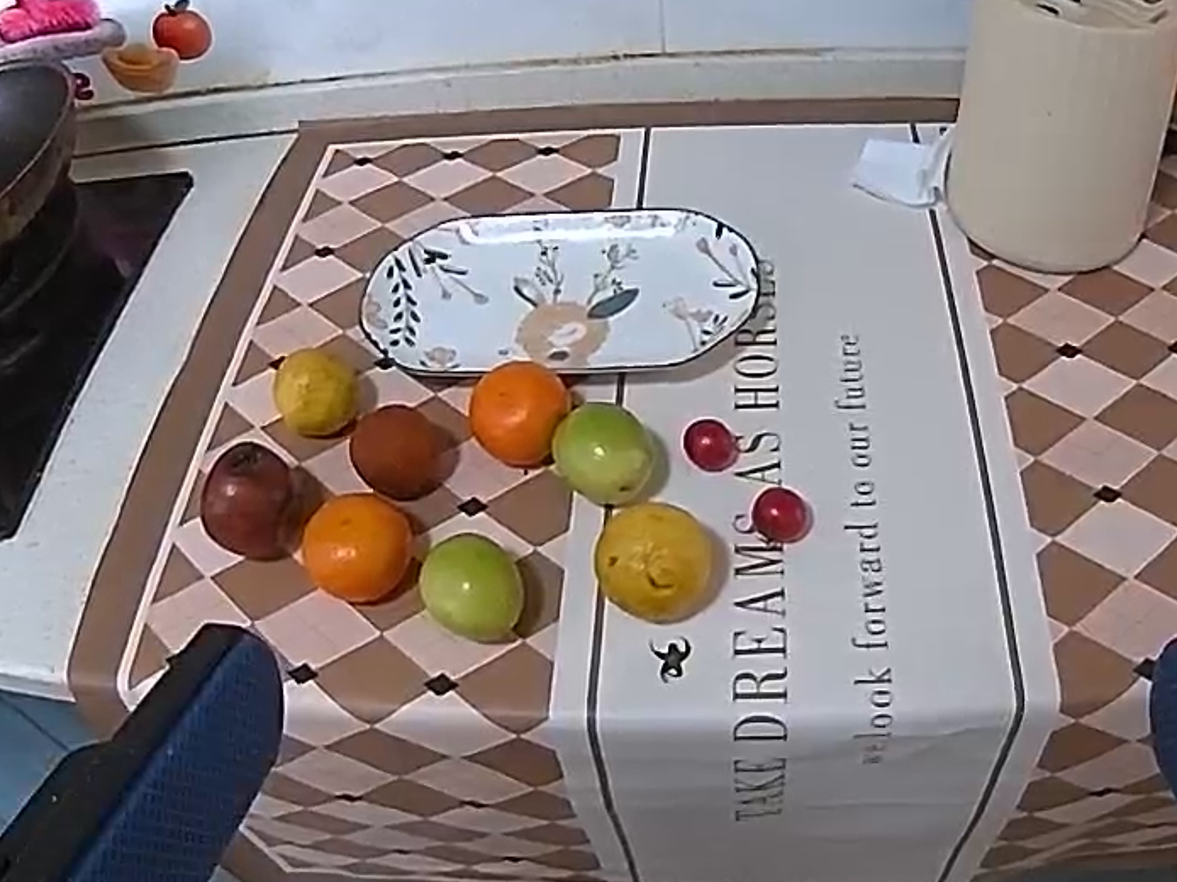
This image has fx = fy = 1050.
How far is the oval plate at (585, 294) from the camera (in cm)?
74.4
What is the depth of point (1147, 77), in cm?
62.6
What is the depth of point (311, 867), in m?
0.698
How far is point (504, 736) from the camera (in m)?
0.524
